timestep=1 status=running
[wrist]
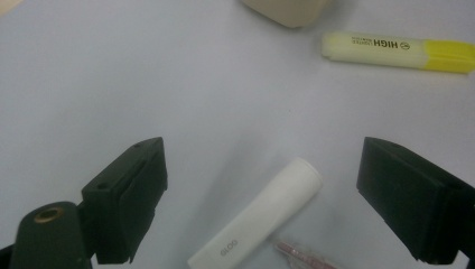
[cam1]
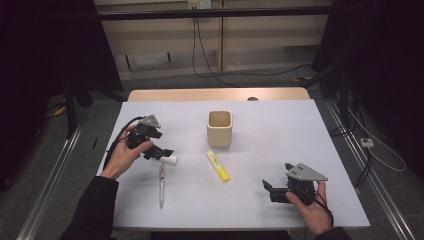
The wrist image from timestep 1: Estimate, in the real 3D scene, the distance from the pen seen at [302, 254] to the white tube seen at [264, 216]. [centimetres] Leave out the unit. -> 3.3
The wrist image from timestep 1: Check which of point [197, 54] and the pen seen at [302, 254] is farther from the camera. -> point [197, 54]
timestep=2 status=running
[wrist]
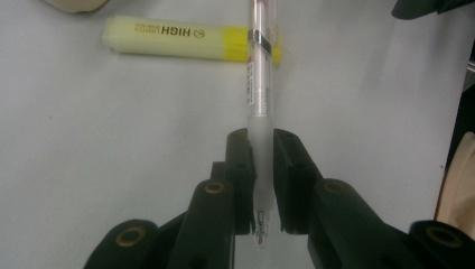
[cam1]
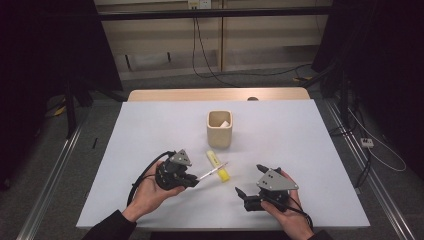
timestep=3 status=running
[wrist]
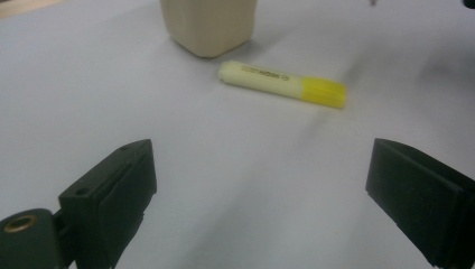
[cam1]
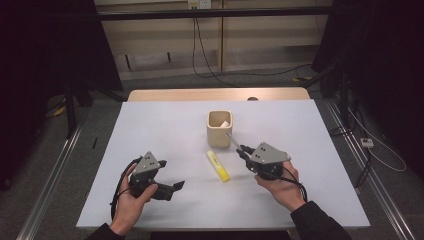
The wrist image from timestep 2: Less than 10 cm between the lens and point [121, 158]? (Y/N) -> N
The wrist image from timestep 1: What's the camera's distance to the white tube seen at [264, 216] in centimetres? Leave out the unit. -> 15.4
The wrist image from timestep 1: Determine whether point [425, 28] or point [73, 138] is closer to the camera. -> point [73, 138]
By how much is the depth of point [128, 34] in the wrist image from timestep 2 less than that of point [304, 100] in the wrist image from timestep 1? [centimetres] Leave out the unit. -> 2.9
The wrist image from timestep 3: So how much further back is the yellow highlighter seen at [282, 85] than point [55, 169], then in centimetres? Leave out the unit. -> 5.1
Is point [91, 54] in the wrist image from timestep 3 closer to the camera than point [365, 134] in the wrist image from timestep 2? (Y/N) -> N
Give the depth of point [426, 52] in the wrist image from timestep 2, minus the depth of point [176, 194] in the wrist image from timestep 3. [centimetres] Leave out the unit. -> 3.1
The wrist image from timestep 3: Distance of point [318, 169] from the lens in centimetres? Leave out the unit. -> 18.7
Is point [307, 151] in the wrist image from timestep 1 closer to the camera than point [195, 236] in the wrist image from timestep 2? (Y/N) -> N
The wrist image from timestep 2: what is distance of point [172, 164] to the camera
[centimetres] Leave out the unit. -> 14.9
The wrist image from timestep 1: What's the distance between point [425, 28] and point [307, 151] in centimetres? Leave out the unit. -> 16.8
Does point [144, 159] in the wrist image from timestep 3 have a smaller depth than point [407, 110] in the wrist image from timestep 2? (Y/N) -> Y
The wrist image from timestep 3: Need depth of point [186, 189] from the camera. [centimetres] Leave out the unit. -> 17.2
